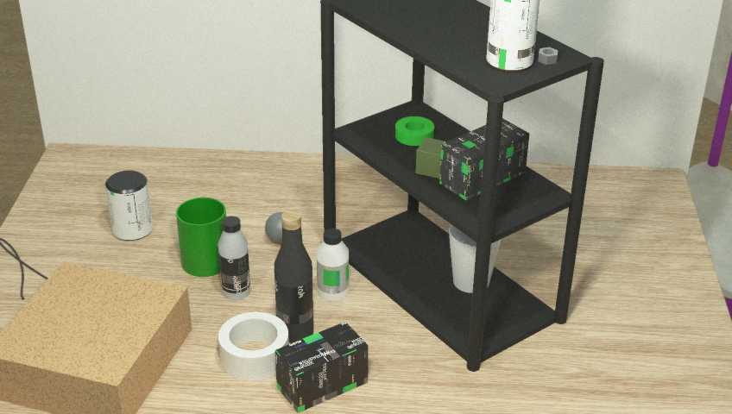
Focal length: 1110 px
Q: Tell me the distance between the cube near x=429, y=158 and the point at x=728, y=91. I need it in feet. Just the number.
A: 4.6
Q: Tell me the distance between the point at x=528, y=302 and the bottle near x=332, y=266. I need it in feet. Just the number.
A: 1.1
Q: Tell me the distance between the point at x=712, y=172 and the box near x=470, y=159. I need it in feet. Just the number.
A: 5.0
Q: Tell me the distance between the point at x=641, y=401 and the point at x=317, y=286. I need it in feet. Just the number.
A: 1.9
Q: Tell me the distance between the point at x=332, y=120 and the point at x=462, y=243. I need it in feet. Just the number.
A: 1.0
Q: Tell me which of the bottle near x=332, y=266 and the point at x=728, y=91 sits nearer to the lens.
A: bottle near x=332, y=266
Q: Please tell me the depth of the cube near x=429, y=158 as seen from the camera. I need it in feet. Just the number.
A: 5.7
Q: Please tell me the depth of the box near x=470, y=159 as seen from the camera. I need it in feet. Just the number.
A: 5.4
